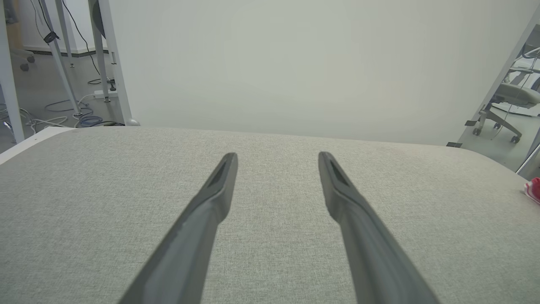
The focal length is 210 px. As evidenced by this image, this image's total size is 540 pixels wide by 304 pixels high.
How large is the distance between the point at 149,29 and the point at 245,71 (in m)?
0.284

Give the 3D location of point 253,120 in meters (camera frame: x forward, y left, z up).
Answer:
(0.702, 0.057, 0.081)

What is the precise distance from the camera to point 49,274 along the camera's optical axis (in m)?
0.173

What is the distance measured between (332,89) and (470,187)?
416mm

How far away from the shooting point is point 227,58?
598 millimetres

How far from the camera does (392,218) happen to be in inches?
10.87

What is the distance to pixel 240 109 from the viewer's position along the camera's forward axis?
682 millimetres

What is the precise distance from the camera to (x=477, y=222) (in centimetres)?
29.0

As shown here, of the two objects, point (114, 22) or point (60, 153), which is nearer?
point (60, 153)

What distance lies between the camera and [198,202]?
7.4 centimetres

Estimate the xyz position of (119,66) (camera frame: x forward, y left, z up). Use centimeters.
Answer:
(61.0, 45.8, 23.3)

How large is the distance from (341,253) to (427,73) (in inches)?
25.99

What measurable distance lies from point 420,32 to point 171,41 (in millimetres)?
702

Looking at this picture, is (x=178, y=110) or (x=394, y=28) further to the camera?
(x=178, y=110)

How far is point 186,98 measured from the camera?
66.1 cm

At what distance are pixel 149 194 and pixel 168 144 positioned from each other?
0.437 ft

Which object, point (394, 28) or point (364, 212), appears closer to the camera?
point (364, 212)

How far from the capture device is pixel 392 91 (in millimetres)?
651

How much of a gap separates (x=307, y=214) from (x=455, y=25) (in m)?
0.694

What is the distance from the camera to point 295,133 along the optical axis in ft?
2.402

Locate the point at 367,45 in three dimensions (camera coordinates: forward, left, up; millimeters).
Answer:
(581, -276, 280)

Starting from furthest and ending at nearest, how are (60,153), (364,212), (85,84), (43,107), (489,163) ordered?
(85,84) > (43,107) > (489,163) > (60,153) > (364,212)

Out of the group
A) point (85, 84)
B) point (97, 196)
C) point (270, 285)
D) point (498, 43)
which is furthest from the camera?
point (85, 84)
